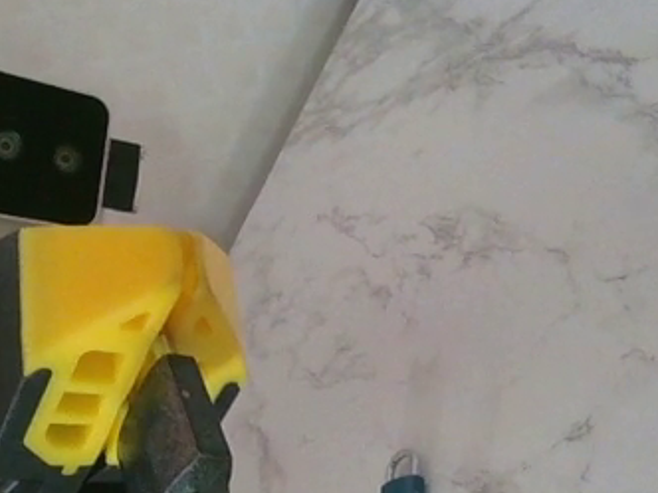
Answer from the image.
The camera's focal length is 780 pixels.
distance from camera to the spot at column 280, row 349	22.0 inches
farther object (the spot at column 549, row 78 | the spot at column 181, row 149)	the spot at column 181, row 149
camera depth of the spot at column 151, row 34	30.3 inches
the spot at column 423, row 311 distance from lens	17.6 inches
